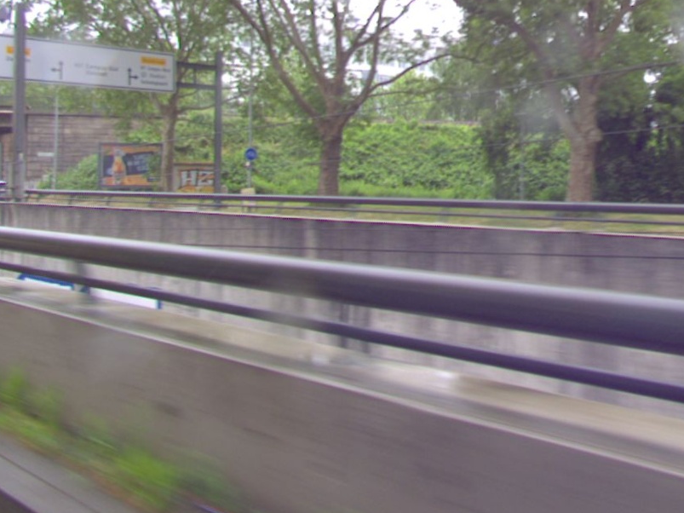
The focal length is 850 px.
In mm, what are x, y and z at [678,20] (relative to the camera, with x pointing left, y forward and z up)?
(-17831, 42201, 12123)

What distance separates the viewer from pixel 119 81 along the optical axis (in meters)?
41.7

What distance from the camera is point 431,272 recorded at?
45.9 ft

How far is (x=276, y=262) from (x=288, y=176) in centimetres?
4337

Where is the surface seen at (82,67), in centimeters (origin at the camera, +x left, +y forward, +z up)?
(1146, 4064, 834)

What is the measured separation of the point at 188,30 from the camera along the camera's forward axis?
161ft

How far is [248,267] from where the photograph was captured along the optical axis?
18.4 metres

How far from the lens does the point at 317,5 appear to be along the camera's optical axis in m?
40.9

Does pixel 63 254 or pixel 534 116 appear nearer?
pixel 63 254

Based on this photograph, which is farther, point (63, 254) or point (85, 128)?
point (85, 128)

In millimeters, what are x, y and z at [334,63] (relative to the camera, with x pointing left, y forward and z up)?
(370, 43896, 9630)

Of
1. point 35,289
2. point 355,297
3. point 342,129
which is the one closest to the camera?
point 355,297

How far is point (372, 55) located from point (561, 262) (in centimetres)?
3447

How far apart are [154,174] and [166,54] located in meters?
7.08

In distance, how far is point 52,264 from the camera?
1038 inches

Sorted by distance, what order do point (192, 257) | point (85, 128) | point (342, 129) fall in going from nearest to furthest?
point (192, 257) < point (342, 129) < point (85, 128)

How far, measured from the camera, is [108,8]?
4603cm

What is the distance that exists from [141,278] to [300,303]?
254 inches

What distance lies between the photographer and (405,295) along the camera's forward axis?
1450 cm

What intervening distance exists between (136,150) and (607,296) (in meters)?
49.3

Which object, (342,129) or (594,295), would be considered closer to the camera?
(594,295)

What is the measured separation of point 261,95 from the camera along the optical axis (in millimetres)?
48965

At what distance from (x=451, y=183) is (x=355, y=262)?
152 ft
